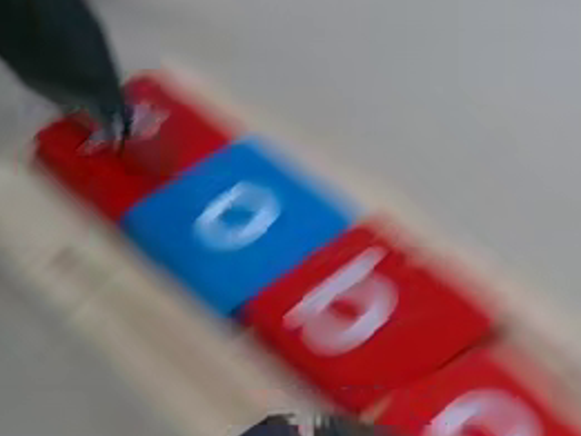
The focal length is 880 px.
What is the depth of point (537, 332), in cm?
14.7
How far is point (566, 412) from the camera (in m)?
0.130
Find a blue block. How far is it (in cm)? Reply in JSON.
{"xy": [239, 219], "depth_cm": 15.6}
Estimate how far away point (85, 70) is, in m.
0.148
